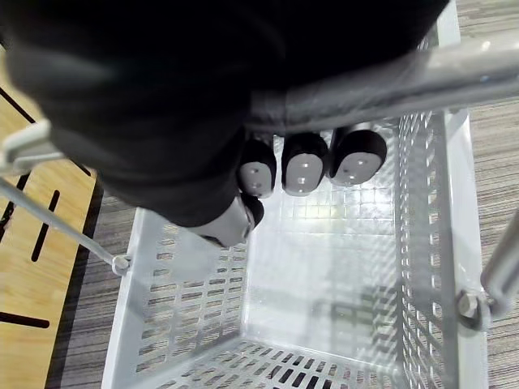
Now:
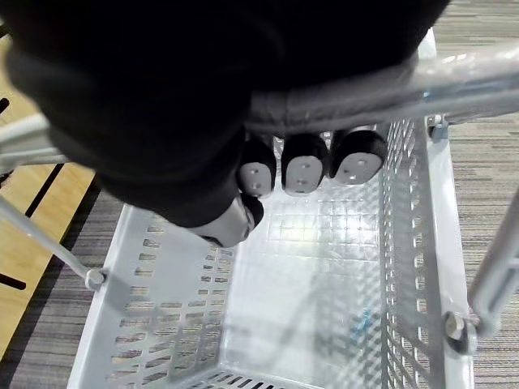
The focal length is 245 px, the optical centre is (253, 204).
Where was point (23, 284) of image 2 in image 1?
[47, 322]
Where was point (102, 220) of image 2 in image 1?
[109, 242]
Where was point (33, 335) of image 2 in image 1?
[64, 368]
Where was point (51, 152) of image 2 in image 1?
on the gripper
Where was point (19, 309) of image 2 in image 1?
[45, 346]
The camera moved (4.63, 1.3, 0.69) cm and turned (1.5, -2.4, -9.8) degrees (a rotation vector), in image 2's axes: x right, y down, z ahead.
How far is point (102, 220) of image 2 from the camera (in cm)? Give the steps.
Match in image 1: (109, 242)
Lens distortion: small
With the camera's turn undone = (109, 242) rotated by (-1.5, 2.4, 9.8) degrees = (117, 224)
Parallax in x = 117 - 102 = 15 px
Pixels from centre = 117 - 253 = -136 px
Depth = (focal length * move right - pixels from centre * move ahead) / parallax = (245 * 4.63 - (-136) * 0.69) / 15 = (1134.35 - (-93.84)) / 15 = 1228.19 / 15 = 81.9 cm
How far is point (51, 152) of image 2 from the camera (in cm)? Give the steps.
Match in image 1: it moves with the camera, so can't triangulate
Depth ≈ 7.7 cm
